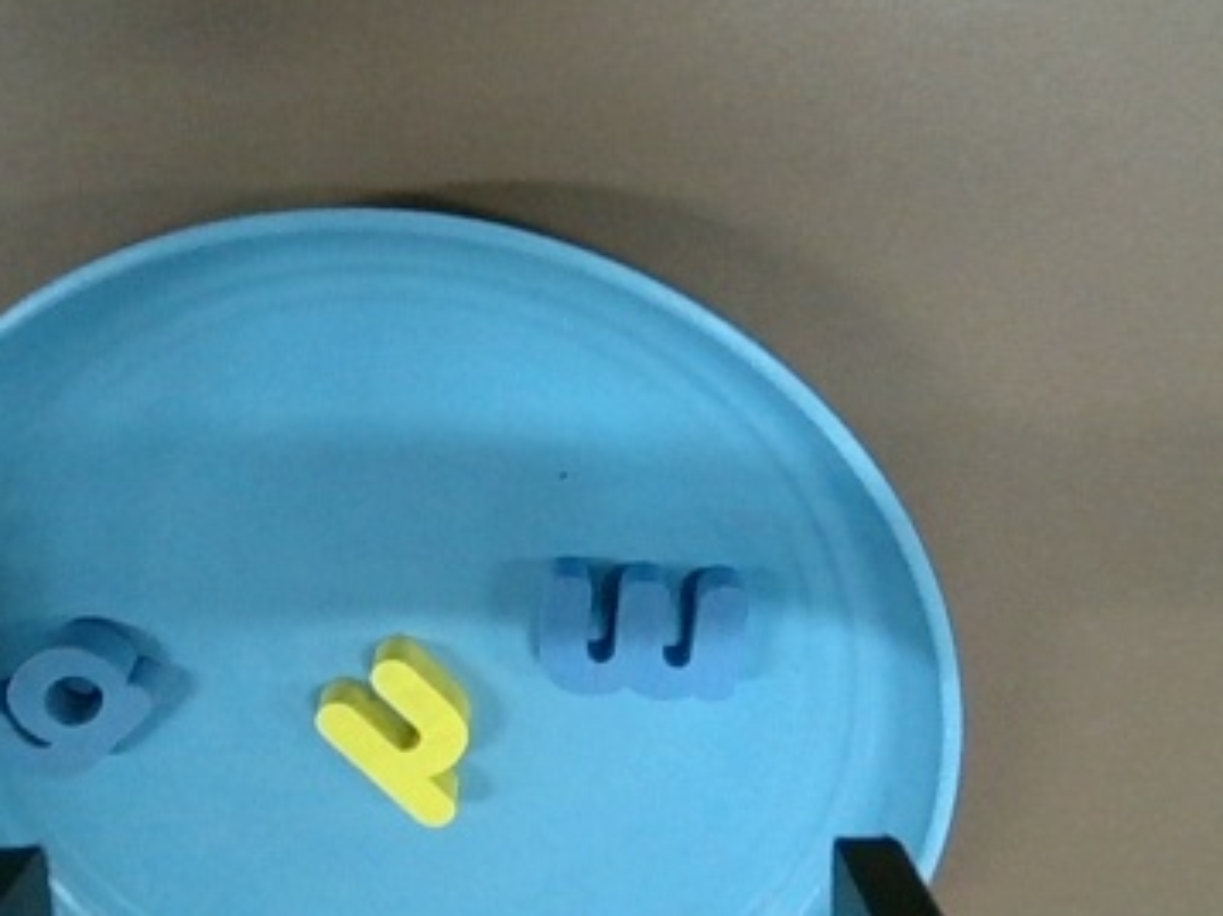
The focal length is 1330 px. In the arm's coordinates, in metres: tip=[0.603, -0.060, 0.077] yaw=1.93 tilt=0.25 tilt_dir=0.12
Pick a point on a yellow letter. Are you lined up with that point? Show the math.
Yellow letter: at (397, 733)
Where the gripper would land: (493, 556)
Error right in the picture ≈ -0.018 m
Error up in the picture ≈ -0.034 m
Picture right, in the arm's axes = (cos(yaw), sin(yaw)) = (cos(1.93), sin(1.93)) = (-0.352, 0.936)
Picture up, in the arm's axes = (-sin(yaw), cos(yaw)) = (-0.936, -0.352)
Move = error right · picture right + error up · picture up = -0.018 · (-0.352, 0.936) + (-0.034) · (-0.936, -0.352) = (0.038, -0.005) m
New position = tip + move = (0.603, -0.060) + (0.038, -0.005) = (0.641, -0.065) m
Length of the move = √(0.038² + (-0.005)²) = 0.038 m
Lined up (within 0.02 m)? 0.038 ≥ 0.02, so no
